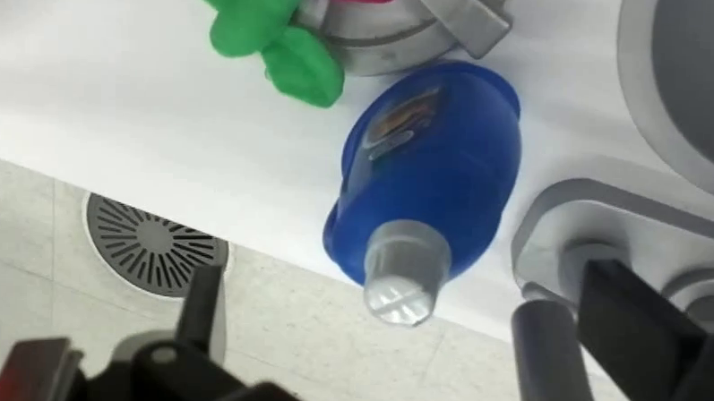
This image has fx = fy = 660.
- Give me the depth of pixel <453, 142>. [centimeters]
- 22.0 centimeters
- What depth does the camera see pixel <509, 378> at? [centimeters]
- 104.6 centimeters
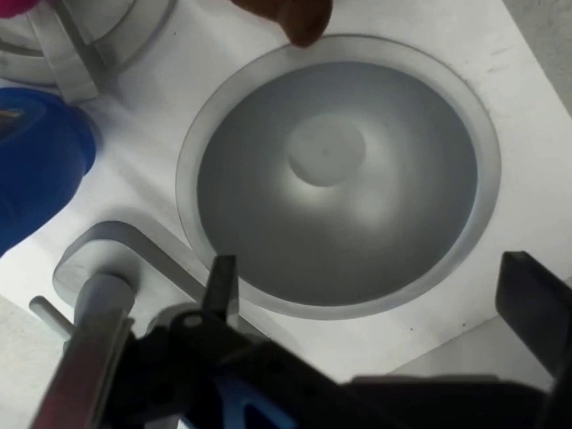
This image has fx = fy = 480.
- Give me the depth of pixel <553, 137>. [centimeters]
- 23.8 centimeters
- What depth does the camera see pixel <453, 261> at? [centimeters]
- 26.7 centimeters
